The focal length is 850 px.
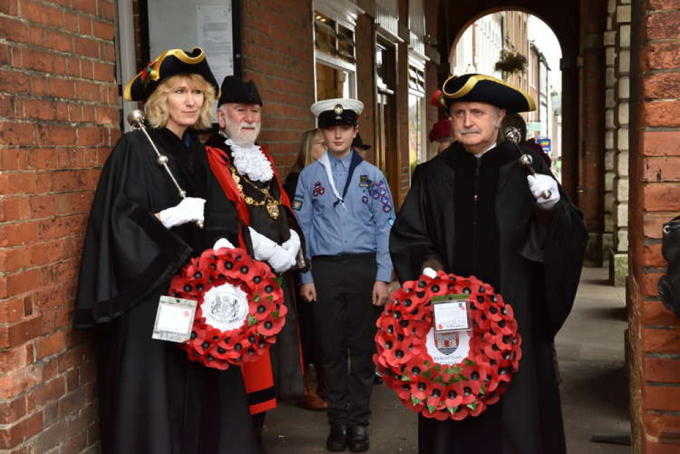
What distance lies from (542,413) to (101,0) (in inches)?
105

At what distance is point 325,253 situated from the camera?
5.01 meters

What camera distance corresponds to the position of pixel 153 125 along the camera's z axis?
376cm

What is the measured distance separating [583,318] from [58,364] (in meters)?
6.54

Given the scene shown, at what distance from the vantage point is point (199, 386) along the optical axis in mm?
3746

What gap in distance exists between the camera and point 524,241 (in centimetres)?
357

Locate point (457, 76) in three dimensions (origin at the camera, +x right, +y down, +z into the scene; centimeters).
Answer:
(52, -67, 380)

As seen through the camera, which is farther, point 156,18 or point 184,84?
point 156,18

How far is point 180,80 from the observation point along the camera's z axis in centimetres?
377

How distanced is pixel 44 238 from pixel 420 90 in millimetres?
12824

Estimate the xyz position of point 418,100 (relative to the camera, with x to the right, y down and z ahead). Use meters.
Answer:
(1.43, -2.30, 15.58)

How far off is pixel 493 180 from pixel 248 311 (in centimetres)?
118

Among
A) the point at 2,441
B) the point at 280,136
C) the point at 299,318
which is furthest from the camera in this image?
the point at 280,136

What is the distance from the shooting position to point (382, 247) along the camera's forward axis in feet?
16.6

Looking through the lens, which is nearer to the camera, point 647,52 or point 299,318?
point 647,52

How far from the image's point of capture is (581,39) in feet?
52.7

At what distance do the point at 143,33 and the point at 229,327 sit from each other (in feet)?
9.07

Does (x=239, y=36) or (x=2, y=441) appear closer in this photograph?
(x=2, y=441)

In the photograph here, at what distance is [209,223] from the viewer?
3.94m

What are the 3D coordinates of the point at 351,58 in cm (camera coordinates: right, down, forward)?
(13, -188, 955)

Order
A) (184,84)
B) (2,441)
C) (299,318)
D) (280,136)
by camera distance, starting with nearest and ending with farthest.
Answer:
1. (2,441)
2. (184,84)
3. (299,318)
4. (280,136)

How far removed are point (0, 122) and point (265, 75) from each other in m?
3.28

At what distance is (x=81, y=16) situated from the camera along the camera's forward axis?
3693 mm
